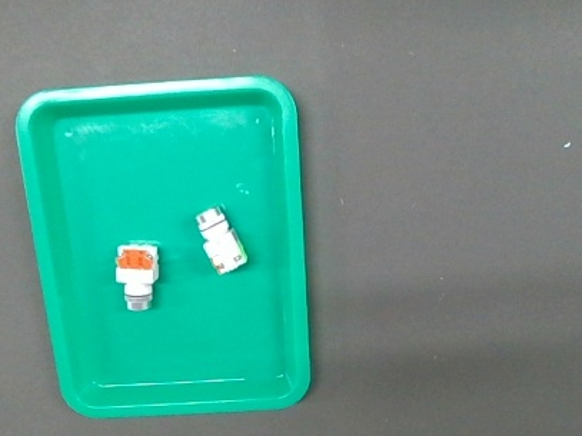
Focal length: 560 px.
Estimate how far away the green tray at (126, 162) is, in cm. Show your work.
Real span ≈ 33.1 cm
Opposite edges: (153, 83), (176, 414)
Apparent span = √((176 - 153)² + (414 - 83)²) = 332 px
Depth = focal length × real span / apparent span = 560 × 33.1 / 332 = 55.8 cm
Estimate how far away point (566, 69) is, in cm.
52.4
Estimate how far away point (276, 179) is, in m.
0.549
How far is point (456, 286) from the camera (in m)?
0.580
